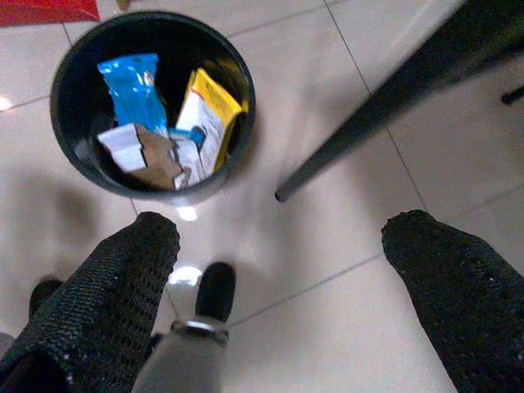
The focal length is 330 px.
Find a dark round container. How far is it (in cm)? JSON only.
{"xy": [186, 45], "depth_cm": 52.3}
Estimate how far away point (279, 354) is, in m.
0.624
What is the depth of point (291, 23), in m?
0.724
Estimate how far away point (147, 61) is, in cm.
51.2
